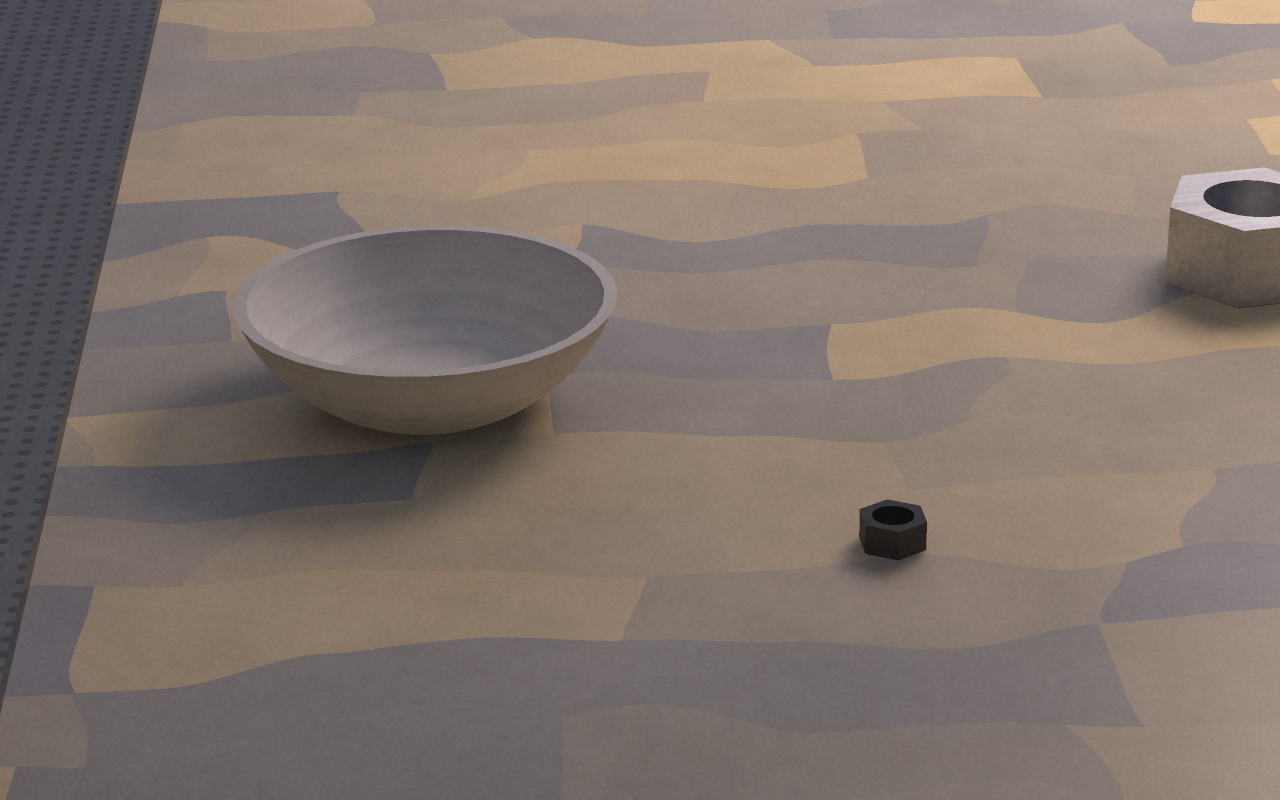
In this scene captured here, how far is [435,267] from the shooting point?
0.73m

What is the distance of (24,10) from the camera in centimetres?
361.3

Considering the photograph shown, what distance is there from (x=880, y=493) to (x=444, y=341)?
122 millimetres

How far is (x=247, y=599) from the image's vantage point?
0.62m

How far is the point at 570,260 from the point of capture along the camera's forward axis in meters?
0.72

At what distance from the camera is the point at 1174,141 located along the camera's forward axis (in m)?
0.85

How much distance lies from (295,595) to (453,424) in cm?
7.0

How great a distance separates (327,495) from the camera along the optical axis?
66.2cm

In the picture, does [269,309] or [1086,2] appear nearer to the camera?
[269,309]

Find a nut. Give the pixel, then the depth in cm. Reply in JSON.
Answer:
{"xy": [893, 529], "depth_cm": 63.0}

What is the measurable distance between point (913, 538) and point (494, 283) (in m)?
0.14

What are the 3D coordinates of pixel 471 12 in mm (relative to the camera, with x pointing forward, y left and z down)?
(965, 53, -122)

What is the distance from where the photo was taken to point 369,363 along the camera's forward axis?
71.4cm

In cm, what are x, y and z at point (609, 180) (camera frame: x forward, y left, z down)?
(83.1, 0.8, -5.9)

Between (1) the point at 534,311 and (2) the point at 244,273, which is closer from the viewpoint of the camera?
(1) the point at 534,311

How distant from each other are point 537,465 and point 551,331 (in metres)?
0.05

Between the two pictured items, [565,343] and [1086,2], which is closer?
[565,343]

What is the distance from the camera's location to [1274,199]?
2.521 feet
